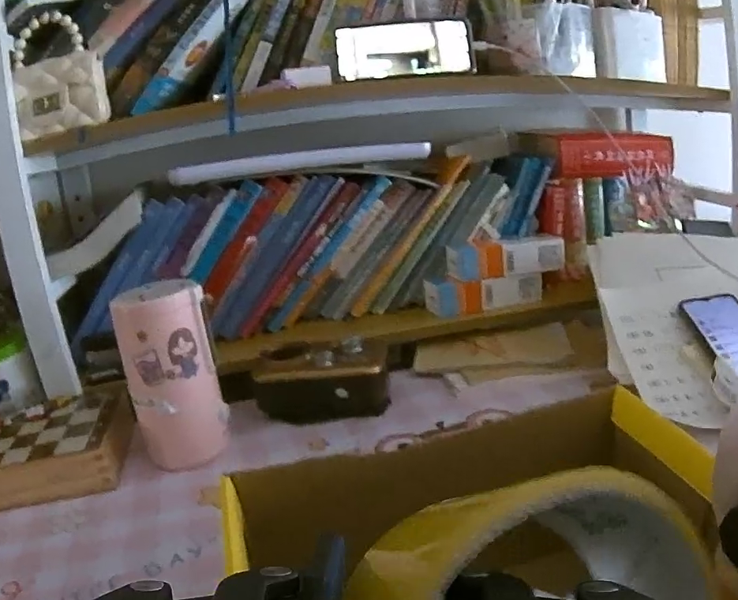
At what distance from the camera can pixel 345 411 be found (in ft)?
1.882

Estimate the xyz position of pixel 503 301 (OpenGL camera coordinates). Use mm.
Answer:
(168, 1, -730)

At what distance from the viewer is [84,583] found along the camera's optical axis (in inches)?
14.49

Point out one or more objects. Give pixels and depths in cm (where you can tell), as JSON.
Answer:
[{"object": "open cardboard box", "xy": [661, 439], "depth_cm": 28.9}, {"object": "yellow tape roll", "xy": [543, 530]}, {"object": "wooden chessboard case", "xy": [14, 451], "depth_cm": 48.7}, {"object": "pink cylinder", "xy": [172, 380], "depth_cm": 49.3}]

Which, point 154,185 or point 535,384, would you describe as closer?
point 535,384

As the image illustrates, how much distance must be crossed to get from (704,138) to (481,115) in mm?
437

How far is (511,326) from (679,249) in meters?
0.235

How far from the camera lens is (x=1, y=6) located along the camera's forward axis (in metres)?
0.490

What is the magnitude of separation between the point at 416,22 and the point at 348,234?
0.272 metres

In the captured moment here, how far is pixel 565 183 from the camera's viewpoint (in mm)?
792

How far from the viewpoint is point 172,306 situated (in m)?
0.485

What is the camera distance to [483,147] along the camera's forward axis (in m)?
0.806

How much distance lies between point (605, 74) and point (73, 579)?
77.1cm

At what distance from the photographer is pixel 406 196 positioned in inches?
28.81

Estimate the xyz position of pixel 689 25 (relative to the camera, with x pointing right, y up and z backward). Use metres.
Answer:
(0.464, 0.431, -0.721)

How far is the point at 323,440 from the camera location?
54.2 cm

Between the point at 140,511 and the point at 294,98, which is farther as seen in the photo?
the point at 294,98
